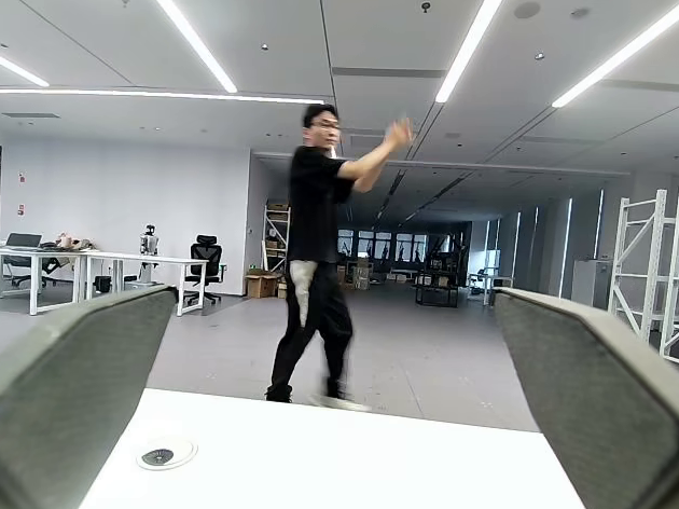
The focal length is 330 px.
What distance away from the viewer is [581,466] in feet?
0.217

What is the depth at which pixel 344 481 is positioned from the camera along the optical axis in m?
0.303

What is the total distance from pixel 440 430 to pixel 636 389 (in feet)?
1.342

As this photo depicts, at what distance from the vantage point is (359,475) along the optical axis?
1.026ft

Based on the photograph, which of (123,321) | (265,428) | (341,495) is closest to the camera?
(123,321)

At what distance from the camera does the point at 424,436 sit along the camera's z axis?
386 mm

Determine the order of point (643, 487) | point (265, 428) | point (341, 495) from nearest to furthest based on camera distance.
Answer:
1. point (643, 487)
2. point (341, 495)
3. point (265, 428)

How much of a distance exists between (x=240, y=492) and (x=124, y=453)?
0.136 m

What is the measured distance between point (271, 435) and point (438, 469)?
0.616ft

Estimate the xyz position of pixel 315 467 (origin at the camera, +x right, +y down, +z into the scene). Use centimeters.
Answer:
(-2.5, 21.6, 32.0)

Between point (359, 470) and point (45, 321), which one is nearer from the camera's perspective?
point (45, 321)

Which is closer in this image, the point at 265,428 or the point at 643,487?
the point at 643,487

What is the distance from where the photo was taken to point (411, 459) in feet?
1.117

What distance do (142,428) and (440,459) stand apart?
33.8cm

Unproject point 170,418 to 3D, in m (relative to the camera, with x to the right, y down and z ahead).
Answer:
(-0.207, 0.202, 0.389)

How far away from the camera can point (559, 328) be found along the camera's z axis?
0.233ft

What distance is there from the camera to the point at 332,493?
0.288 m

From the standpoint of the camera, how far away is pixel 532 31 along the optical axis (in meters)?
2.251

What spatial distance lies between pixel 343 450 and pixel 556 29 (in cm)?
286.9

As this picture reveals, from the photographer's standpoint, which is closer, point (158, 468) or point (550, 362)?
point (550, 362)

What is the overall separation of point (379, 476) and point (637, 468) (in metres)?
0.320

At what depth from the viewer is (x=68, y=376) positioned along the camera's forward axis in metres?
0.060

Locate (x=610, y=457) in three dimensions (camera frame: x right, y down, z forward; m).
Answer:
(0.051, 0.038, 0.059)
